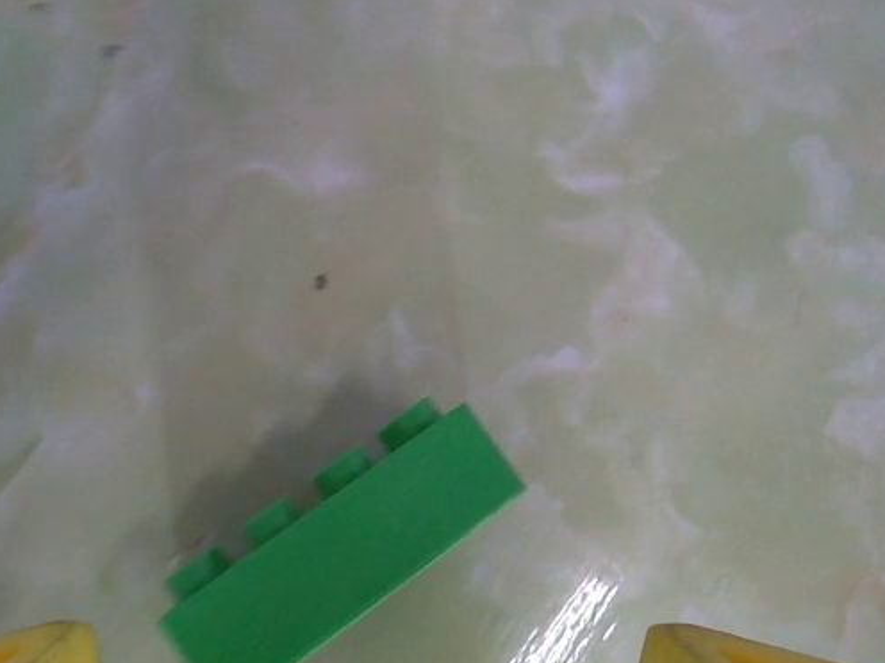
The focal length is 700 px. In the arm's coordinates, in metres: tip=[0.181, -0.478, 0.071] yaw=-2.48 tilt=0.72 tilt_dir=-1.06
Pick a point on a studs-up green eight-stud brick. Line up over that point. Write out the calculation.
Studs-up green eight-stud brick: at (247, 619)
Going straight down, the gripper lands at: (352, 600)
Gap right in the image ≈ -0.017 m
Gap up in the image ≈ -0.003 m
Image right, in the arm's axes = (cos(yaw), sin(yaw)) = (cos(-2.48), sin(-2.48)) = (-0.789, -0.614)
Image up, in the arm's axes = (-sin(yaw), cos(yaw)) = (0.614, -0.789)
Move = gap right * image right + gap up * image up = -0.017 * (-0.789, -0.614) + (-0.003) * (0.614, -0.789) = (0.012, 0.013) m
Goal = tip + move = (0.181, -0.478) + (0.012, 0.013) = (0.193, -0.465) m
Length of the move = sqrt(0.012^2 + 0.013^2) = 0.018 m
Already lined up (within 0.02 m)? 0.018 < 0.02, so yes
